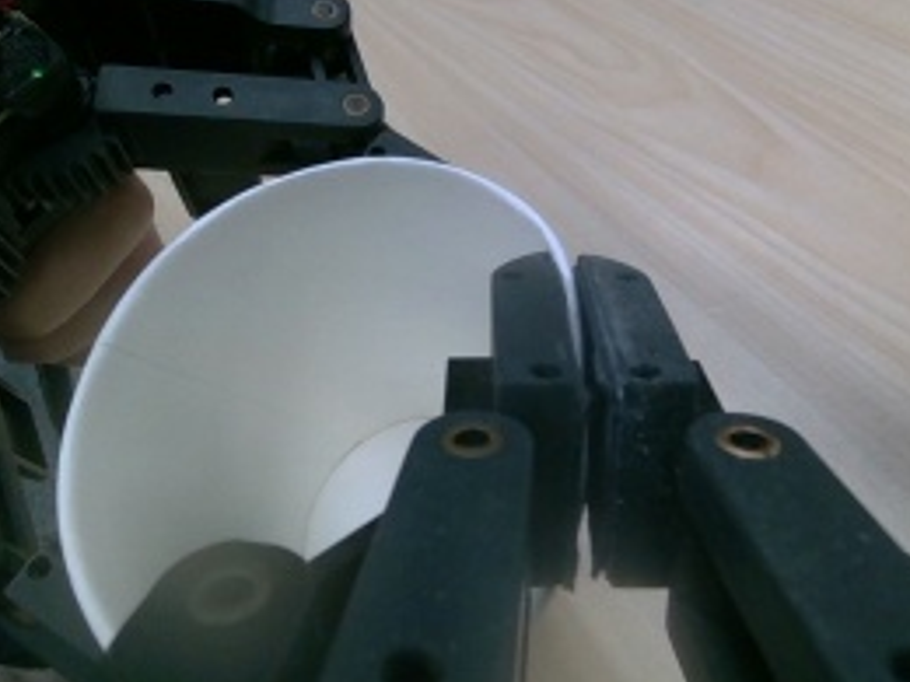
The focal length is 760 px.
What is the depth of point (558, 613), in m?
0.184
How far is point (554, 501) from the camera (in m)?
0.080
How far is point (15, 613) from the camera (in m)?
0.104
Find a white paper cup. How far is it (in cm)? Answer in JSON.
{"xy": [264, 386], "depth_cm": 11.7}
